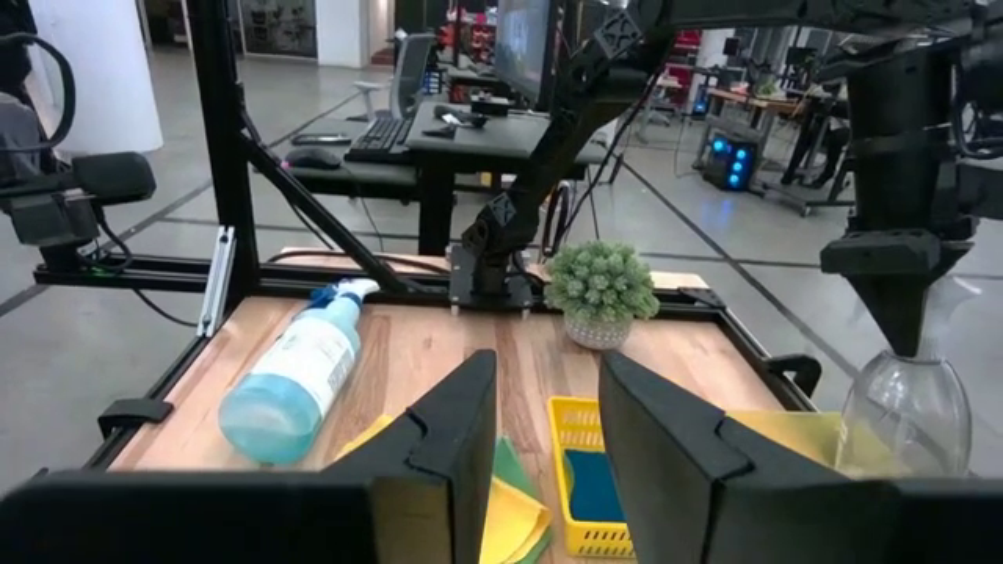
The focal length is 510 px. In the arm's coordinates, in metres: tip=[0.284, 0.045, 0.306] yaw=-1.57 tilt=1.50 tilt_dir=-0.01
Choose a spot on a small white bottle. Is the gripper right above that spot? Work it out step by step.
Small white bottle: at (273, 409)
Spot straight below the gripper: below the picture
Offset right in the picture ≈ -0.192 m
Offset up in the picture ≈ 0.273 m
Picture right, in the arm's axes = (cos(yaw), sin(yaw)) = (cos(-1.57), sin(-1.57)) = (0.001, -1.000)
Picture up, in the arm's axes = (-sin(yaw), cos(yaw)) = (1.000, 0.001)
Move = offset right × picture right + offset up × picture up = -0.192 × (0.001, -1.000) + 0.273 × (1.000, 0.001) = (0.273, 0.192) m
Goal = tip + move = (0.284, 0.045) + (0.273, 0.192) = (0.557, 0.237) m
Length of the move = √(0.273² + 0.192²) = 0.334 m
Lined up (within 0.02 m)? 0.334 ≥ 0.02, so no
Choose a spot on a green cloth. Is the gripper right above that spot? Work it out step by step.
Green cloth: at (510, 472)
Spot straight below the gripper: below the picture
Offset right in the picture ≈ 0.025 m
Offset up in the picture ≈ 0.276 m
Picture right, in the arm's axes = (cos(yaw), sin(yaw)) = (cos(-1.57), sin(-1.57)) = (0.001, -1.000)
Picture up, in the arm's axes = (-sin(yaw), cos(yaw)) = (1.000, 0.001)
Move = offset right × picture right + offset up × picture up = 0.025 × (0.001, -1.000) + 0.276 × (1.000, 0.001) = (0.276, -0.025) m
Goal = tip + move = (0.284, 0.045) + (0.276, -0.025) = (0.560, 0.020) m
Length of the move = √(0.276² + (-0.025)²) = 0.277 m
Lined up (within 0.02 m)? 0.277 ≥ 0.02, so no
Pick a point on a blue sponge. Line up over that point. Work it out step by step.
Blue sponge: at (593, 491)
Spot straight below the gripper: below the picture
Offset right in the picture ≈ 0.102 m
Offset up in the picture ≈ 0.260 m
Picture right, in the arm's axes = (cos(yaw), sin(yaw)) = (cos(-1.57), sin(-1.57)) = (0.001, -1.000)
Picture up, in the arm's axes = (-sin(yaw), cos(yaw)) = (1.000, 0.001)
Move = offset right × picture right + offset up × picture up = 0.102 × (0.001, -1.000) + 0.260 × (1.000, 0.001) = (0.260, -0.102) m
Goal = tip + move = (0.284, 0.045) + (0.260, -0.102) = (0.544, -0.057) m
Length of the move = √(0.260² + (-0.102)²) = 0.279 m
Lined up before moving (within 0.02 m)? 0.279 ≥ 0.02, so no
